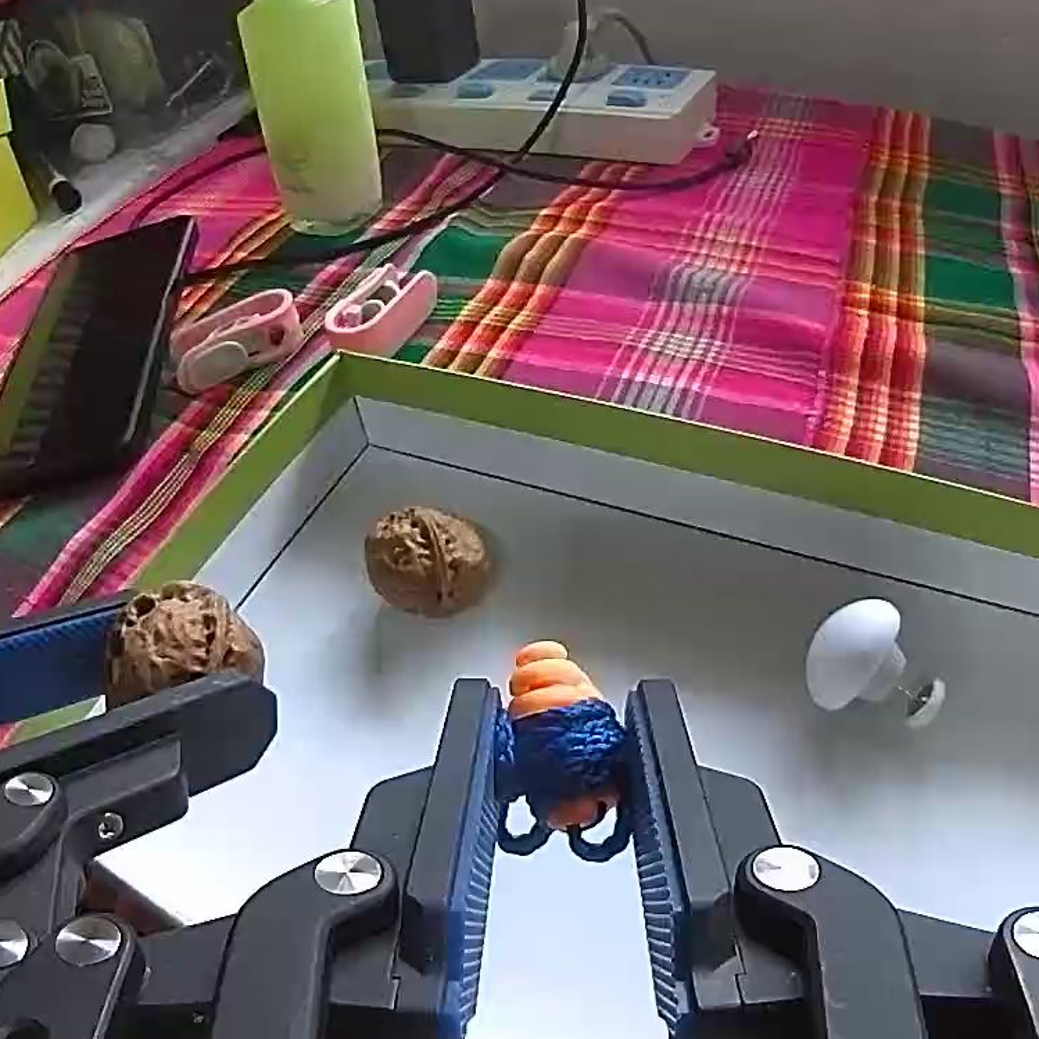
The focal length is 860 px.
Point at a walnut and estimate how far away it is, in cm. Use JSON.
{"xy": [423, 555], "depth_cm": 19.3}
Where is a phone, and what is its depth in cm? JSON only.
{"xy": [70, 411], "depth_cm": 27.4}
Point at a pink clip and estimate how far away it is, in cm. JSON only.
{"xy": [254, 329], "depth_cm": 28.3}
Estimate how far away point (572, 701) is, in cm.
11.5
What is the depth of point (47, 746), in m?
0.101
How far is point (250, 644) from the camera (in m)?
0.138
